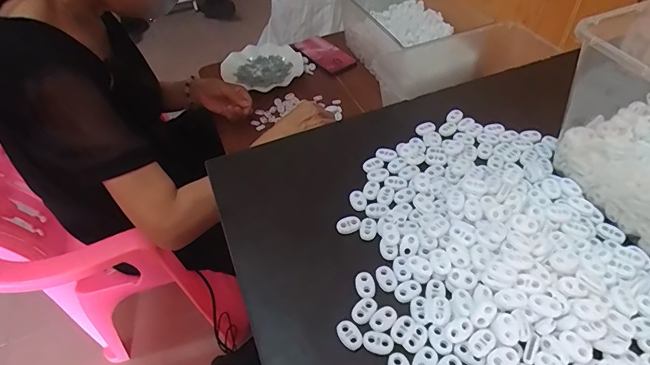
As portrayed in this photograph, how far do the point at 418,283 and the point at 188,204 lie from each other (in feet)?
1.194

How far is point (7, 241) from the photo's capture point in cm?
81.8

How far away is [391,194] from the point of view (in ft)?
1.287

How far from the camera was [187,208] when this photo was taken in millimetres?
562

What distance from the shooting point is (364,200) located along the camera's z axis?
0.390 meters

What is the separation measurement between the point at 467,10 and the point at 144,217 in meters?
0.735

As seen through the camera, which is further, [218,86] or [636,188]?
[218,86]

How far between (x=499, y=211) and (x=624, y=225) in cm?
11.1

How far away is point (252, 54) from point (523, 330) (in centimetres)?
89.0

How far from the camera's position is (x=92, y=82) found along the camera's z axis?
60.3 centimetres

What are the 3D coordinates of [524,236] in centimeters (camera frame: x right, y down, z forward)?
(16.3, 4.4, 32.9)

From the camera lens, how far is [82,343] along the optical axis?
1.115m

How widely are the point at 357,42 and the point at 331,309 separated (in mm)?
753

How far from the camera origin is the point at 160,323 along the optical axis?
111.3 centimetres

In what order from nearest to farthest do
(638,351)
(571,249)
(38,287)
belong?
(638,351) < (571,249) < (38,287)

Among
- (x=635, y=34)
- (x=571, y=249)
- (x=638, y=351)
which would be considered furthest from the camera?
(x=635, y=34)

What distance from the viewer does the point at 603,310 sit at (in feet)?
0.956

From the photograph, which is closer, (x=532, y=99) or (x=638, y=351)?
(x=638, y=351)

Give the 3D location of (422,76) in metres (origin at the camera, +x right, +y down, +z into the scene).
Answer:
(0.188, -0.204, 0.776)

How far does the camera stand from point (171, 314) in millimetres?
1113

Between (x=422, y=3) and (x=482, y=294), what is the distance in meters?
0.824

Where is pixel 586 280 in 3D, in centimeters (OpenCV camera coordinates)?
(19.8, 7.4, 30.6)

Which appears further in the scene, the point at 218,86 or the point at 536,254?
the point at 218,86
